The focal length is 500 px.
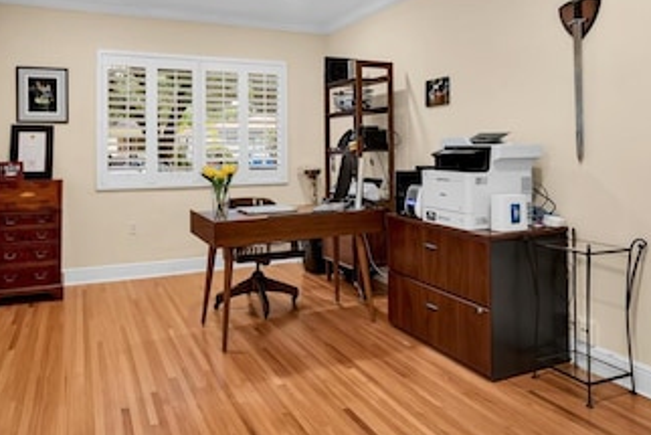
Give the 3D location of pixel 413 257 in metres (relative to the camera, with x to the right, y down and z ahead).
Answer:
(0.56, 0.23, 3.45)

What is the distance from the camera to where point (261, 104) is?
17.3 feet

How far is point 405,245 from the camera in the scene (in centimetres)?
351

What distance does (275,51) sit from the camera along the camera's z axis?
5.27 m

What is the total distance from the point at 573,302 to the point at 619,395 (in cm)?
51

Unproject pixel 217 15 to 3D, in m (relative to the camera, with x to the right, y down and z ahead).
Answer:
(-1.13, -2.11, 4.79)

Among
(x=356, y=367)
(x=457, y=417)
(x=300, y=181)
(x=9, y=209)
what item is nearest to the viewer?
(x=457, y=417)

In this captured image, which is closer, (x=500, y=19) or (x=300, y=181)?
(x=500, y=19)

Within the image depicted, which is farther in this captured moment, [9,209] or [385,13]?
[385,13]

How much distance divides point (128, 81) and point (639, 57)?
4.06 metres

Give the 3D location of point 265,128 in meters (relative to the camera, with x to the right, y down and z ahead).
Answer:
(-0.68, -1.02, 5.36)

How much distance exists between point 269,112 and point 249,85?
14.7 inches

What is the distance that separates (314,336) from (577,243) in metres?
1.72

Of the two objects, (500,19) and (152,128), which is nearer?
(500,19)

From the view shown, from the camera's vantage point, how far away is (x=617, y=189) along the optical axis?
284cm

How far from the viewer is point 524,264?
9.78 ft

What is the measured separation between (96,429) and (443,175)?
7.59 feet

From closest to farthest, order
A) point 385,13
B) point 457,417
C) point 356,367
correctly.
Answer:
point 457,417 < point 356,367 < point 385,13

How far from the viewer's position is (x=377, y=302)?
4.30 m

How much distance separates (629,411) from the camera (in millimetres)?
2702

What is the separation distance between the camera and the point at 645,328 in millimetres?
2811

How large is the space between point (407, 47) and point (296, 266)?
2538mm

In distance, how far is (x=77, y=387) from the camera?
2696 mm
